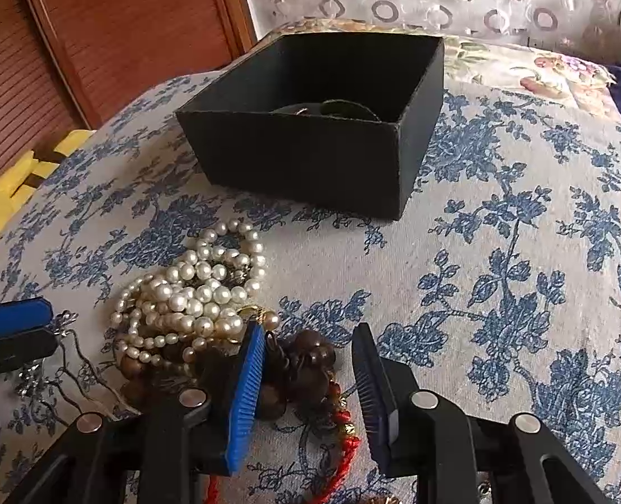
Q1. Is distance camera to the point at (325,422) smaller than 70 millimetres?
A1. No.

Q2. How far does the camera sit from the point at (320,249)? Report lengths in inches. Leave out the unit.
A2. 6.6

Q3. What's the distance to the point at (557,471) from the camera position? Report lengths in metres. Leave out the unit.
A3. 0.050

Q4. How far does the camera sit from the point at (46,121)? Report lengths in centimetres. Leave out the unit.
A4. 66.3

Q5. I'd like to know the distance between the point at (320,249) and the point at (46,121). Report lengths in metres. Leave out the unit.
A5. 0.917

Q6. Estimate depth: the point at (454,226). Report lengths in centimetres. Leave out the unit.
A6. 16.1

